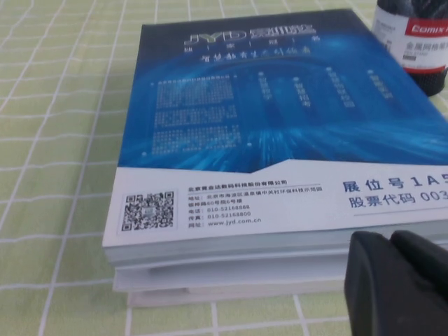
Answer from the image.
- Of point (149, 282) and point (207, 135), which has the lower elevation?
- It's point (149, 282).
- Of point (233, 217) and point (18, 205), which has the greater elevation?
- It's point (233, 217).
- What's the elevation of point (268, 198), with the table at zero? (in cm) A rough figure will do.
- It's 6 cm up.
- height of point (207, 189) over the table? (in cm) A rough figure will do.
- Its height is 6 cm.
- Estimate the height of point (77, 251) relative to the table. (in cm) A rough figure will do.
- Its height is 0 cm.
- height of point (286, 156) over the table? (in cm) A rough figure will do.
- It's 6 cm up.
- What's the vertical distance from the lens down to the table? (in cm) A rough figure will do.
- The camera is at 22 cm.
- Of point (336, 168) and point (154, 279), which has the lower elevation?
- Point (154, 279) is lower.
